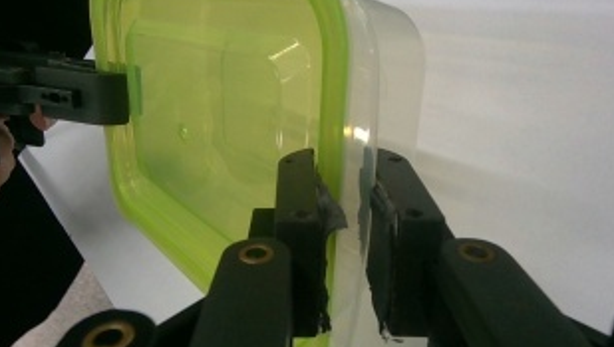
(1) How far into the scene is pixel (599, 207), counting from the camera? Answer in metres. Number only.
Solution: 0.140
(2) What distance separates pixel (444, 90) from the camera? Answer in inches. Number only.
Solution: 7.5
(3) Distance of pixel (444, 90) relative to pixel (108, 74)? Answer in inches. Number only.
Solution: 5.9
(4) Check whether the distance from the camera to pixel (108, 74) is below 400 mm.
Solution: Yep.
